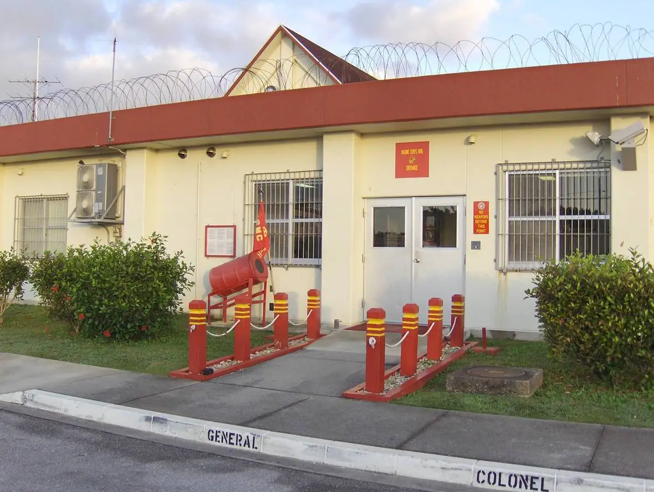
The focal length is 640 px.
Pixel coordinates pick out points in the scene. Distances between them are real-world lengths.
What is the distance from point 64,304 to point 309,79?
7203mm

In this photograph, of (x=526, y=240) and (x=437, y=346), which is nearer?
(x=437, y=346)

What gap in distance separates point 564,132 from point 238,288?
660cm

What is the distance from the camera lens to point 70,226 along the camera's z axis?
52.3 feet

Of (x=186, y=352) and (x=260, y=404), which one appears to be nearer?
(x=260, y=404)

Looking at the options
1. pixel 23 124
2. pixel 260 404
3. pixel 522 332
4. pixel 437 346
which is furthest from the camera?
pixel 23 124

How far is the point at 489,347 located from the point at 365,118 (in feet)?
14.8

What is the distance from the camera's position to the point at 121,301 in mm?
10484

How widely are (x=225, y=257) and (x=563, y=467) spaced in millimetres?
9644

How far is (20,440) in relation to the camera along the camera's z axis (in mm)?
6160

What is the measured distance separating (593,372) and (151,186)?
1041 cm

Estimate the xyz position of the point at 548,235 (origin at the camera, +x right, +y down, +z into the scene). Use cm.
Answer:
(380, -18, 1091)

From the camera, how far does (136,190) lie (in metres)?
14.4

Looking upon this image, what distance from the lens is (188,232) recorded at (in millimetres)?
14148

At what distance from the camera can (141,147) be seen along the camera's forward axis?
14.4 meters

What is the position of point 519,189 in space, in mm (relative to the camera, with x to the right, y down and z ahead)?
(3348, -987, 11086)

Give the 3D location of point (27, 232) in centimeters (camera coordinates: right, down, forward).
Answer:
(-808, -37, 1720)

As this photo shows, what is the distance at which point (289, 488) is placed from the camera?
495 centimetres

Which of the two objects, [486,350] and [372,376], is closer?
[372,376]

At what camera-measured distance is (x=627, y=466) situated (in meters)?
5.00

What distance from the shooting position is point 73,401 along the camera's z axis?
7.23m

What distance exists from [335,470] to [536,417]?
228 centimetres

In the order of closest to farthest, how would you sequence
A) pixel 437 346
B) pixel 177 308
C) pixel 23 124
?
1. pixel 437 346
2. pixel 177 308
3. pixel 23 124
